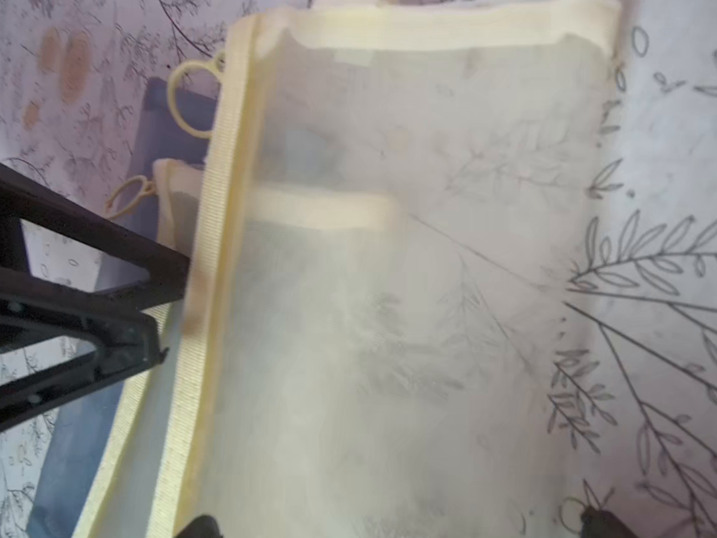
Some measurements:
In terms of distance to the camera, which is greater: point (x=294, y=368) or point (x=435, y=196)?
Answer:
point (x=294, y=368)
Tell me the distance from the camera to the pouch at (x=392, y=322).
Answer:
128 millimetres
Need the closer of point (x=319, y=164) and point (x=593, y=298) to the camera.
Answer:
point (x=593, y=298)
